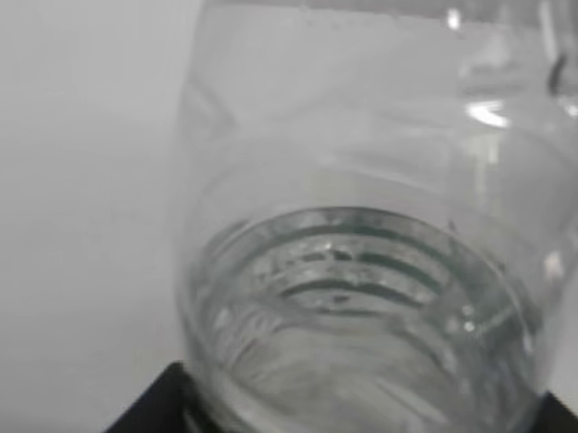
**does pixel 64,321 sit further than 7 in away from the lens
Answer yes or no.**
yes

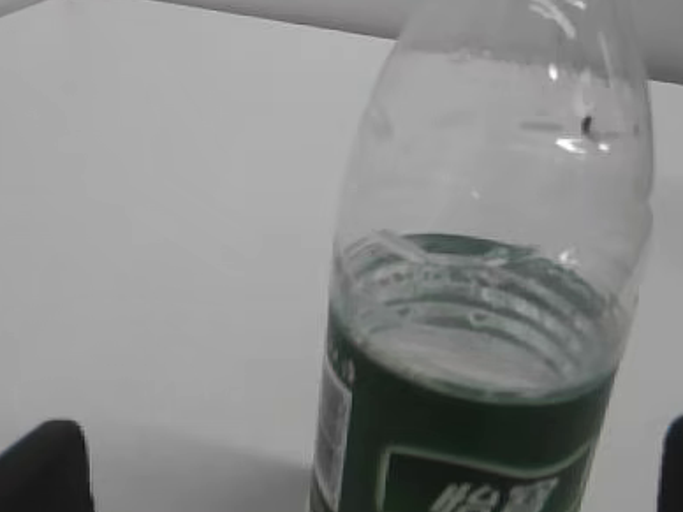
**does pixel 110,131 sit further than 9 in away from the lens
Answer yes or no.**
yes

